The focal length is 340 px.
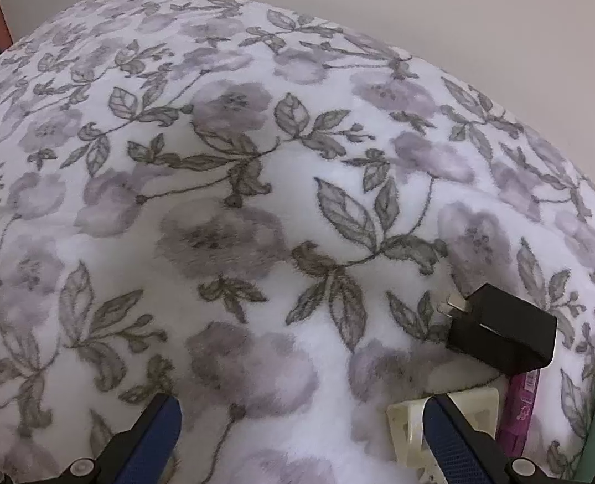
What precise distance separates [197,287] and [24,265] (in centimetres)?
13.1

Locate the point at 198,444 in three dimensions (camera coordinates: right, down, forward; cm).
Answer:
(-4.9, 9.7, 14.0)

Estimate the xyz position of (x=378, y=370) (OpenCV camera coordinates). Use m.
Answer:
(0.043, 0.066, 0.164)

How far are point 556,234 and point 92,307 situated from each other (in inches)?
13.25

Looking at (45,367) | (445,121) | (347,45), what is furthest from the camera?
(347,45)

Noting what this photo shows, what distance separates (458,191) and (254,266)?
153 millimetres

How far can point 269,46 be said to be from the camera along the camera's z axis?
29.7cm

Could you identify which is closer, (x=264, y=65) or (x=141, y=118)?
(x=141, y=118)

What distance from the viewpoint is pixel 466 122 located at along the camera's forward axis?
10.53 inches

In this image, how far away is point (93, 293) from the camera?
17.1 centimetres

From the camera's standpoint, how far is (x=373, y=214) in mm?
209

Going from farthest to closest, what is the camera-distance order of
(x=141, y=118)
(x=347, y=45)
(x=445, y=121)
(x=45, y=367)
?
(x=347, y=45), (x=445, y=121), (x=141, y=118), (x=45, y=367)

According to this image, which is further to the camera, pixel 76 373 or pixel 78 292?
pixel 78 292

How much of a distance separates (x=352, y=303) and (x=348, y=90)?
0.610ft

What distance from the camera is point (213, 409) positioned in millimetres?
149

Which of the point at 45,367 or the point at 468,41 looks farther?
the point at 468,41

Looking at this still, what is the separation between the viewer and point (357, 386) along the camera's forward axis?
0.524ft

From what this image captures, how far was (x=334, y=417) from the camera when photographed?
152 mm

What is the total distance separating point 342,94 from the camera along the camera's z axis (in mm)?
265

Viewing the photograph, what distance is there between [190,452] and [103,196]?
0.170 m

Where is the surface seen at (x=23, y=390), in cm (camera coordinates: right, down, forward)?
(-16.5, 7.7, 13.9)

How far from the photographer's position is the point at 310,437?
146mm

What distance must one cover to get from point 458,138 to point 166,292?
0.248 m
